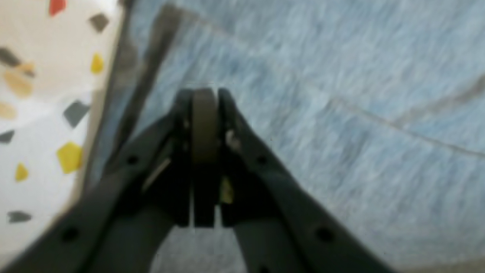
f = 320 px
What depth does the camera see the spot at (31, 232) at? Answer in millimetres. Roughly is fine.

134 mm

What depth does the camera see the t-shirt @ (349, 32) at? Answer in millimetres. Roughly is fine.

181 mm

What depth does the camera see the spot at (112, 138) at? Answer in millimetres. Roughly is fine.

138 mm

